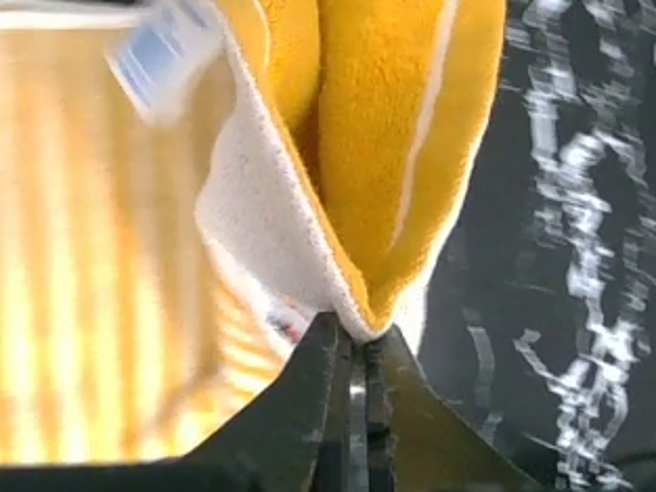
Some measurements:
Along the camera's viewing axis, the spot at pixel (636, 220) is 0.440 m out.
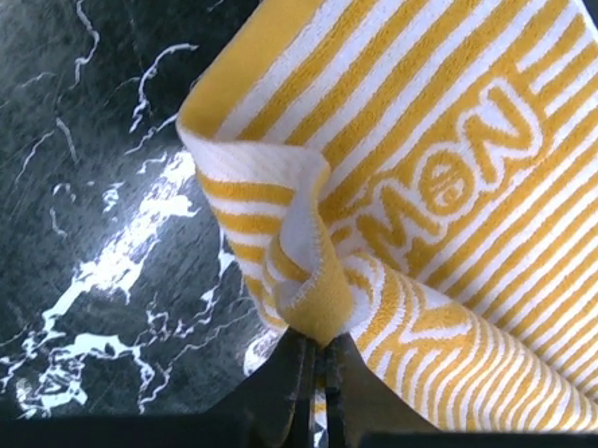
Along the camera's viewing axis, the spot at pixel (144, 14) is 0.192 m out.
